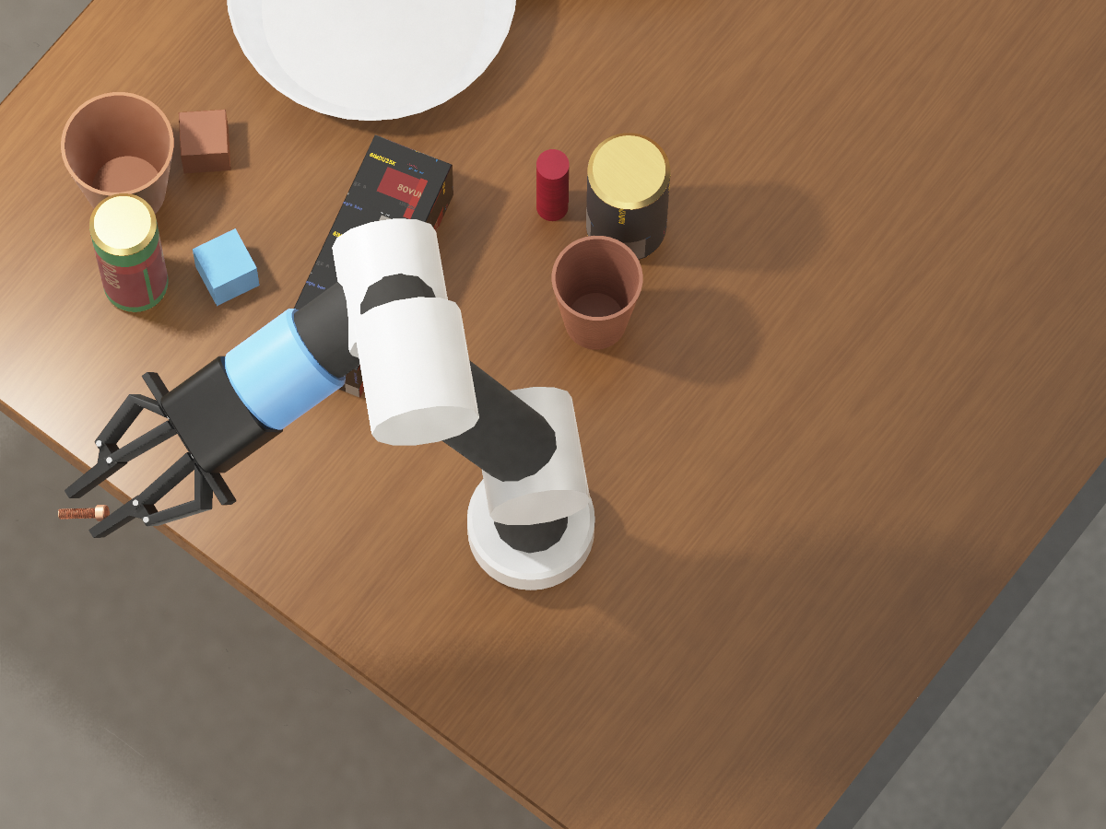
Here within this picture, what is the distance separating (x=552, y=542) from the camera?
12.012 ft

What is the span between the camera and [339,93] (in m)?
3.834

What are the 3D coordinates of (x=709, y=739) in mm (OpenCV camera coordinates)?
(123, 256, 3654)

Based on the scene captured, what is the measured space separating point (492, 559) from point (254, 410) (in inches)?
12.81

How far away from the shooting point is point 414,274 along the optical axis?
3.383 m

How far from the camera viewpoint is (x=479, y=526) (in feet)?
12.058

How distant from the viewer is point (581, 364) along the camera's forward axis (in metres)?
3.759

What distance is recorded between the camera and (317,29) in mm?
3853

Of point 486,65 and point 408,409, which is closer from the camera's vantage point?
point 408,409

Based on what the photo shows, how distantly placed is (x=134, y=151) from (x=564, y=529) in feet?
1.601

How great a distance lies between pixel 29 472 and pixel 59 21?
1.536 ft

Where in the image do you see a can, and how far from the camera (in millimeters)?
(629,192), 3678 millimeters

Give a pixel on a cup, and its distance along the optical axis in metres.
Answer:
(119, 148), 3.802 metres

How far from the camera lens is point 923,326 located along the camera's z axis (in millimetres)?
3771

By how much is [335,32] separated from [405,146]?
0.155 meters

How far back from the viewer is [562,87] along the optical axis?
3.841 m

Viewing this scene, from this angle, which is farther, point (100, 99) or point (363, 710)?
point (363, 710)

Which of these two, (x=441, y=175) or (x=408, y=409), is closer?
(x=408, y=409)

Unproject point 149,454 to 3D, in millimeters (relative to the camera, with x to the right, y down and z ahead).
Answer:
(-325, 32, 3731)
